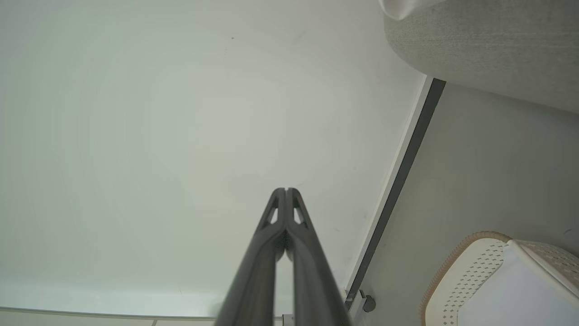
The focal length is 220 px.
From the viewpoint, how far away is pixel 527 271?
349mm

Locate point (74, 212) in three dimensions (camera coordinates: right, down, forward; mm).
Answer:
(-749, 111, 747)

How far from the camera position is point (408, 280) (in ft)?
2.425

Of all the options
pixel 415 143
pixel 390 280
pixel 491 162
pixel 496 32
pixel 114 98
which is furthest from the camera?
pixel 390 280

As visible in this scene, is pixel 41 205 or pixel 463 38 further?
pixel 41 205

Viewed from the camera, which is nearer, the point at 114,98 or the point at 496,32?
the point at 496,32

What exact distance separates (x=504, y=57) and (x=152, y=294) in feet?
4.400

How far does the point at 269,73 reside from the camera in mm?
573

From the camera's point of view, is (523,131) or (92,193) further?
(92,193)

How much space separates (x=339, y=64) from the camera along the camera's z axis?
1.876ft

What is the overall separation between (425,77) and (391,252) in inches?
24.03

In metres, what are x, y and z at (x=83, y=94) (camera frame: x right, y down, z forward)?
(-0.543, -0.228, 0.563)

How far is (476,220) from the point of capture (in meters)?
0.512

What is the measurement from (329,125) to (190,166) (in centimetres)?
44.7

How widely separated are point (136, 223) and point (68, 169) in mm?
266

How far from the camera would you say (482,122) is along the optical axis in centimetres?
50.4

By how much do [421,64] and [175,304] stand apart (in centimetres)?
133.1

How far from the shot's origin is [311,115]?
637mm

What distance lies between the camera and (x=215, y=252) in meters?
0.903

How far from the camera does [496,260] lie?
40.1 cm

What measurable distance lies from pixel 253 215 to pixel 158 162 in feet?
1.160

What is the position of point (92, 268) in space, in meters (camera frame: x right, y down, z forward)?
(-0.831, 0.373, 0.901)

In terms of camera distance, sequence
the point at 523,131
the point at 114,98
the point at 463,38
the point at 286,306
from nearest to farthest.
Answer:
1. the point at 463,38
2. the point at 523,131
3. the point at 114,98
4. the point at 286,306
